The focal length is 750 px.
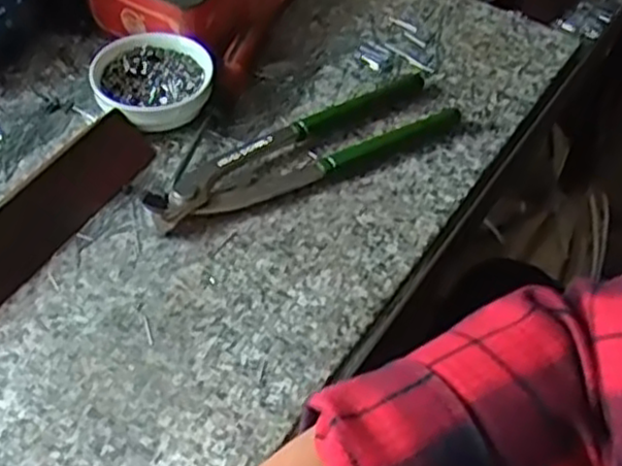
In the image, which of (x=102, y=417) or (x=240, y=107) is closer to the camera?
(x=102, y=417)

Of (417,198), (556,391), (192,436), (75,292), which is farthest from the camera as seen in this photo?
(417,198)

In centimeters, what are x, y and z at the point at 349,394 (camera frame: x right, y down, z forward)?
(1.4, 6.0, 28.1)

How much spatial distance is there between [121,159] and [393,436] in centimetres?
24.4

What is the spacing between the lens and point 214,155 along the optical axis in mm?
447

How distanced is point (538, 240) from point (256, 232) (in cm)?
58.1

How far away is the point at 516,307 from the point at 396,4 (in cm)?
32.0

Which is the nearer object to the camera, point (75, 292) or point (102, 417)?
point (102, 417)

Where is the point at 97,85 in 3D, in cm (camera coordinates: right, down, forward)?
(-12.7, -8.8, 44.6)

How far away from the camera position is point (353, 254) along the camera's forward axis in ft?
1.321

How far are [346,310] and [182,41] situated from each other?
0.686 ft

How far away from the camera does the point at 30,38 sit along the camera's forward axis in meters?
0.497

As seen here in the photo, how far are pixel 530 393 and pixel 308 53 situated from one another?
30.3cm

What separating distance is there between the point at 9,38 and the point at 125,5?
78 mm

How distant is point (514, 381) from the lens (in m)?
0.282

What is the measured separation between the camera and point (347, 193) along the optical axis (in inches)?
17.03

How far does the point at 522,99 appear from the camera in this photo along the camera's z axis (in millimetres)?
491

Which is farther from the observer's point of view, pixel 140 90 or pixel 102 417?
pixel 140 90

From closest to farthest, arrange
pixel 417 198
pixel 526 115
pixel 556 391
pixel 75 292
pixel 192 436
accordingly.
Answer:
pixel 556 391
pixel 192 436
pixel 75 292
pixel 417 198
pixel 526 115

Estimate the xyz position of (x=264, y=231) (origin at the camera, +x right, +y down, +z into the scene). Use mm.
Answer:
(-25, -1, 410)

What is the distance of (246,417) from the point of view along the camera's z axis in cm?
33.8

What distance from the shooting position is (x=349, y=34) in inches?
20.83

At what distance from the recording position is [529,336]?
29.6cm
